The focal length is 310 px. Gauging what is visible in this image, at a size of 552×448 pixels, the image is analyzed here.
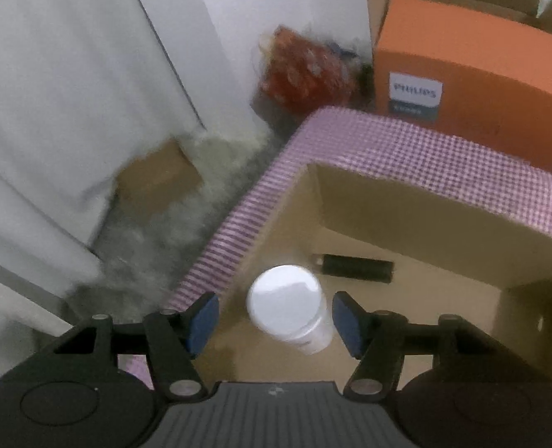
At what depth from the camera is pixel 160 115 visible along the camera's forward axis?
1115 mm

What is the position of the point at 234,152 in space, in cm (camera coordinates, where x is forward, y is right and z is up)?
(115.4, -15.6, 27.1)

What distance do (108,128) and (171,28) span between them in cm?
41.7

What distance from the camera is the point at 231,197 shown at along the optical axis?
3.418 ft

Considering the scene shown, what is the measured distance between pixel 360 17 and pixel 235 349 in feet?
4.241

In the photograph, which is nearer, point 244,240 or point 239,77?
point 244,240

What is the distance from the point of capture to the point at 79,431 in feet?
0.116

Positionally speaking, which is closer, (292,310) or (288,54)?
(292,310)

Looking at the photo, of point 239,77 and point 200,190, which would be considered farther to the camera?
point 200,190

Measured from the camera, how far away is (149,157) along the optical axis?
111.3cm

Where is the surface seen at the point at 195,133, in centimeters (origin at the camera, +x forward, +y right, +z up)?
(127.4, -35.0, 39.2)

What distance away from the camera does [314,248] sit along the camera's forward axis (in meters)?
0.333

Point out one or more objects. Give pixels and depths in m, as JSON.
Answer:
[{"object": "white-lidded bottle", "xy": [289, 308], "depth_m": 0.201}]

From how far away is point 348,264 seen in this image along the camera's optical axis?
0.296 m

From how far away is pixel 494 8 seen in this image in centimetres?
49.4

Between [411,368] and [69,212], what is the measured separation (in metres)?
1.151

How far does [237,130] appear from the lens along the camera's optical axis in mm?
1172

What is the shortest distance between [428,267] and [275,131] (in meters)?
0.980
